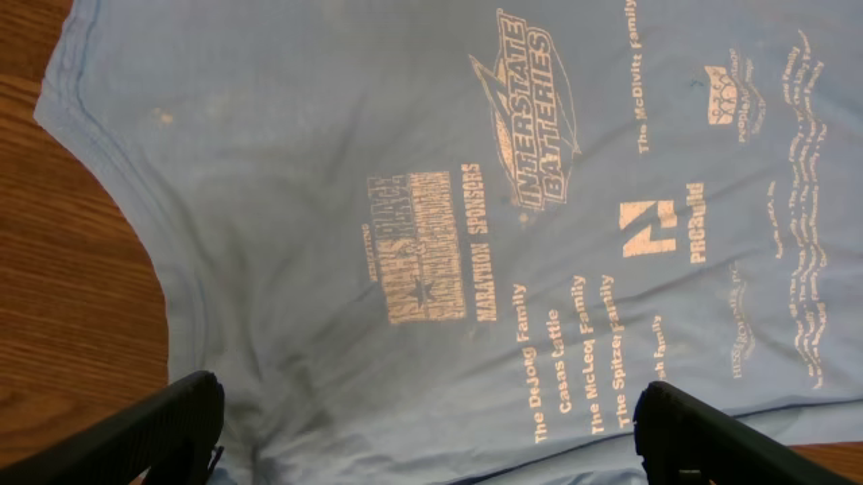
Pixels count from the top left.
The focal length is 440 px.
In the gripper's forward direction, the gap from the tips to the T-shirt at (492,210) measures 18.0 centimetres.
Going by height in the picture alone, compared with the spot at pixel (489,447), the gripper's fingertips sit higher.
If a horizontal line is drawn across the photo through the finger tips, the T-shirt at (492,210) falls above it.
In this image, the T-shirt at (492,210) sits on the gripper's right.
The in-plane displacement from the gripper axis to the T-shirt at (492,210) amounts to 3.6 centimetres right and 2.8 centimetres down.
